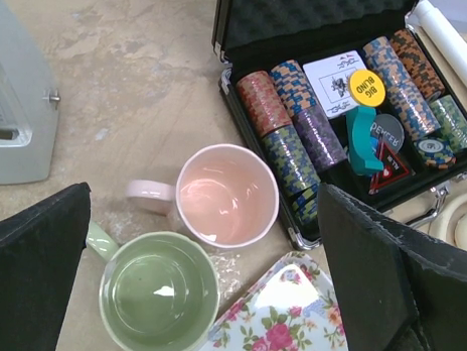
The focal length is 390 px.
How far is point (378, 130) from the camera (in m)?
0.465
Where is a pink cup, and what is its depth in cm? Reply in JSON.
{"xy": [222, 198], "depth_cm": 40.3}
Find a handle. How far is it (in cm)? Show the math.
Location: (149, 190)
Edges: (126, 189), (172, 201)
Span in pixels = √((172 − 126)² + (201 − 189)²) = 48 px
True span ≈ 3.8 cm
Distance from the camera = focal length × true span ÷ span in pixels = 390 × 3.8 ÷ 48 = 30.9 cm
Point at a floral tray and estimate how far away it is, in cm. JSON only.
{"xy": [285, 324], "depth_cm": 37.6}
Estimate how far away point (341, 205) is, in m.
0.120
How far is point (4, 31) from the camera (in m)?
0.260
